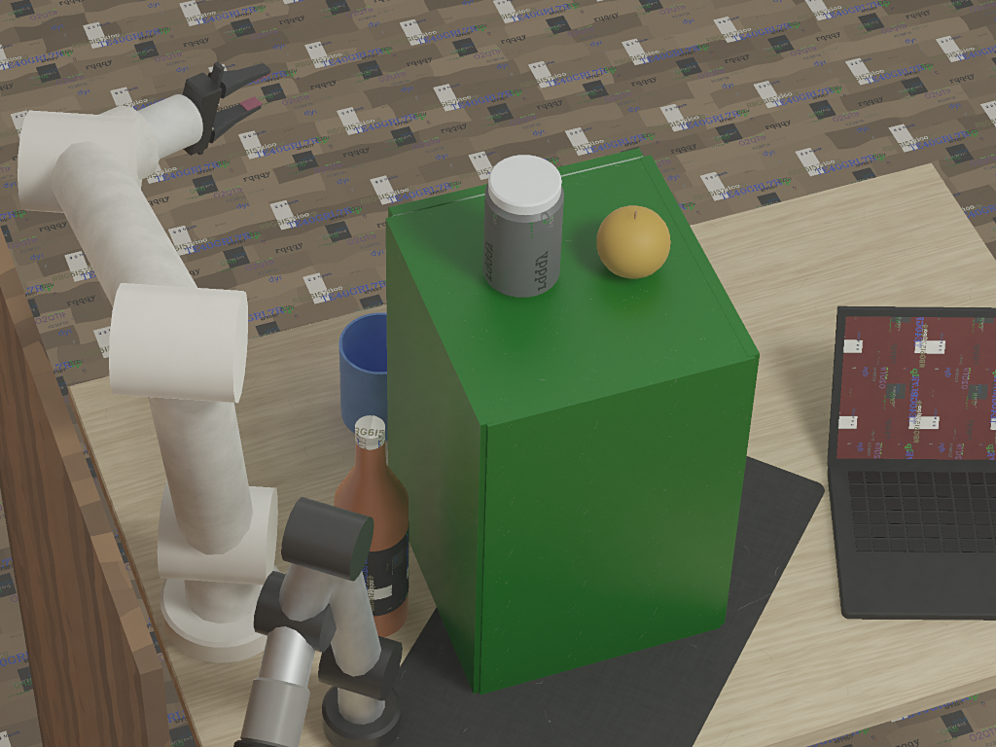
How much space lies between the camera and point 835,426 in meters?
3.29

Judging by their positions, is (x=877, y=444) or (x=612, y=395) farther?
(x=877, y=444)

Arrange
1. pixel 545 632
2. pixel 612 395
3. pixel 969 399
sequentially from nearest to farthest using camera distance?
pixel 612 395
pixel 545 632
pixel 969 399

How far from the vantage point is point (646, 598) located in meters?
3.08

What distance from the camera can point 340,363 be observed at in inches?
129.17

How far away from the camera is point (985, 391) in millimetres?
3273

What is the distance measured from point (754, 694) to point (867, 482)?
1.017 ft

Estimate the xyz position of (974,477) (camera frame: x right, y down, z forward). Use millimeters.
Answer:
(525, 114, 3299)

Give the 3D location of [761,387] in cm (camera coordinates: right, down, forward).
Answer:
(29.9, 1.6, 339.6)

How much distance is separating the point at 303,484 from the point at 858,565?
24.05 inches

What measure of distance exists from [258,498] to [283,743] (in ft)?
1.07

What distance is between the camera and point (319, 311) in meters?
4.73

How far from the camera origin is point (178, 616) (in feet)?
10.25

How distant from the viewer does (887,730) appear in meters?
4.23

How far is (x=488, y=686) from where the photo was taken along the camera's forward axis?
3101mm

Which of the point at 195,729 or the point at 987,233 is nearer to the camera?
the point at 195,729

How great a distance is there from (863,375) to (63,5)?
2339 mm
